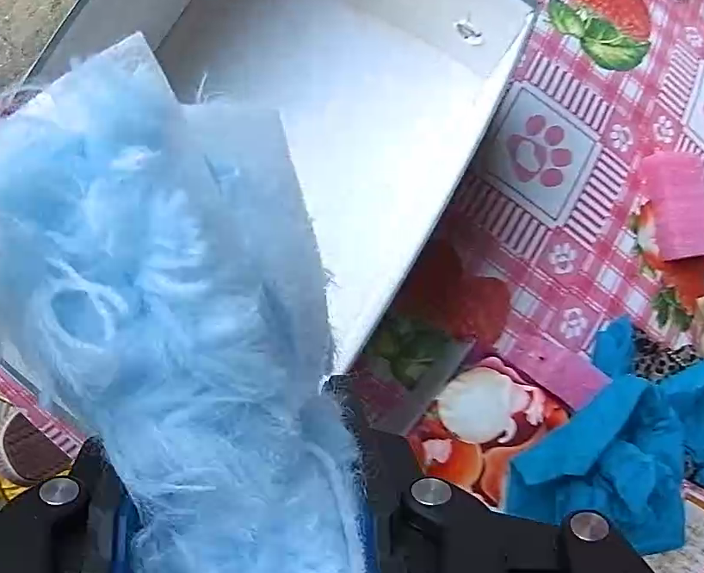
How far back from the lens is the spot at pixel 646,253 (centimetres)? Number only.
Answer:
31.8
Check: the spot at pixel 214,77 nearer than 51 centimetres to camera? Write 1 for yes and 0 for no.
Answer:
1
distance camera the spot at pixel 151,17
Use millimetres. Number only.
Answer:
275
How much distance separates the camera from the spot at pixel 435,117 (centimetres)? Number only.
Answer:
30.9
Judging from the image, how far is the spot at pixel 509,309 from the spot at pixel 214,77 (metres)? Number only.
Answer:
0.231
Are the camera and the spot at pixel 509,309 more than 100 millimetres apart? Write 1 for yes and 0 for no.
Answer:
1
